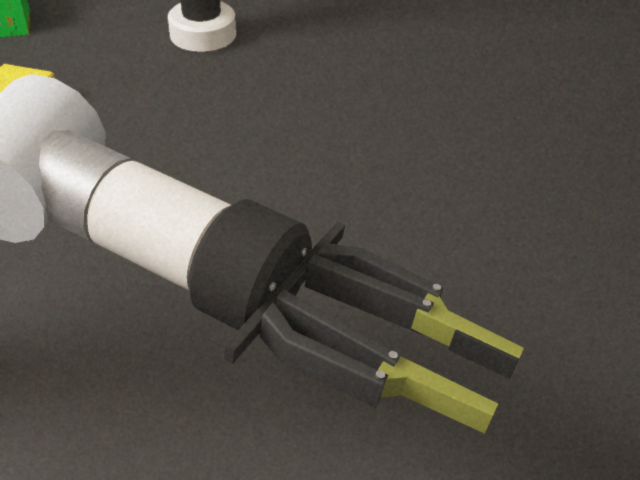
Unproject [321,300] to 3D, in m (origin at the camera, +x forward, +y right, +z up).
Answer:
(0.699, 0.001, -0.053)

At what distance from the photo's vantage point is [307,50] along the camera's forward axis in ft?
3.310

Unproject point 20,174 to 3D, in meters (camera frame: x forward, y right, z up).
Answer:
(0.438, -0.166, 0.036)

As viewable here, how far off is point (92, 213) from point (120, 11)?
2.337 feet

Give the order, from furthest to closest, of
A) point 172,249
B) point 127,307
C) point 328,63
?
point 328,63
point 127,307
point 172,249

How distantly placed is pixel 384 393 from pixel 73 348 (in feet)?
1.168

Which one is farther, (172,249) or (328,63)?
(328,63)

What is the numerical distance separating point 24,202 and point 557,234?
0.510m

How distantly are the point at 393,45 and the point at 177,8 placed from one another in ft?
0.921

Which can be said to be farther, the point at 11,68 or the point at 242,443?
the point at 11,68

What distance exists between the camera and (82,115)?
48.6 centimetres

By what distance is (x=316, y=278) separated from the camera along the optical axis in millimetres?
438

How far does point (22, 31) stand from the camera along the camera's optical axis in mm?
1016

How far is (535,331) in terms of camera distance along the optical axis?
0.679 m

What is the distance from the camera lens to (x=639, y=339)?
67.5 centimetres

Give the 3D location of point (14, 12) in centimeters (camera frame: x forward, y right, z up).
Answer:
(99.7, -38.5, 28.7)

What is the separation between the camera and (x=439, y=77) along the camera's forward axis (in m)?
0.970

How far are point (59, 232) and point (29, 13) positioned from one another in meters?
0.447

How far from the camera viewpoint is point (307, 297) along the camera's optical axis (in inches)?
27.62

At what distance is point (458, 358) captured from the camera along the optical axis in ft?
2.152

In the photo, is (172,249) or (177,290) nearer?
(172,249)

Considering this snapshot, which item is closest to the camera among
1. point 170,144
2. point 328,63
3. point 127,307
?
point 127,307

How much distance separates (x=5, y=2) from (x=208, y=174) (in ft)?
1.289
